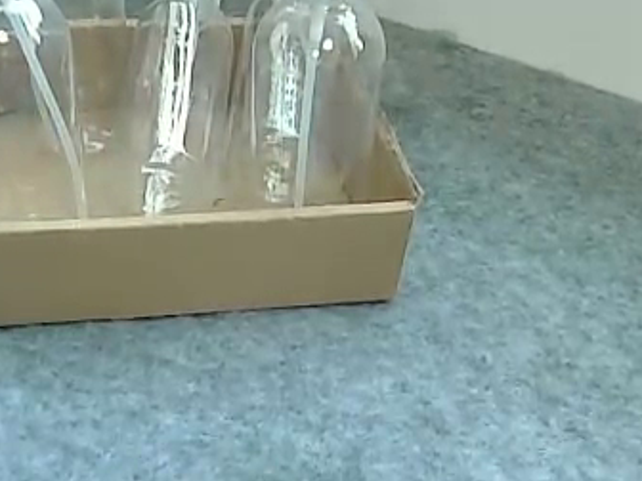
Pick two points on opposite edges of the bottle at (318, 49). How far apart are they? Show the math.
Physical span: about 4.4 cm
Opposite edges: (250, 40), (385, 58)
Span in pixels = sqrt((385 - 250)^2 + (58 - 40)^2) = 136 px
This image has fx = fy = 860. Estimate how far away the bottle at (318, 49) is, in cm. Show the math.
Depth = focal length * physical span / span in pixels = 860 * 4.4 / 136 = 27.8 cm
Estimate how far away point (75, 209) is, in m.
0.336
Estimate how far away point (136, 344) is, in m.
0.286
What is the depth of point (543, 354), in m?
0.292
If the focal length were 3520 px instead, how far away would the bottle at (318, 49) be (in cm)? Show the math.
Depth = focal length * physical span / span in pixels = 3520 * 4.4 / 136 = 113.9 cm
